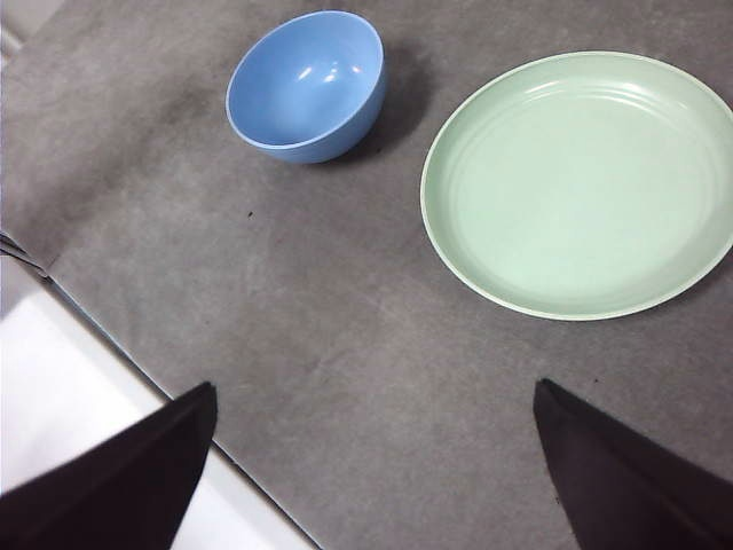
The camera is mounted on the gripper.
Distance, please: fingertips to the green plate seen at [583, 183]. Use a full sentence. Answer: The green plate seen at [583, 183] lies roughly 28.5 cm from the fingertips.
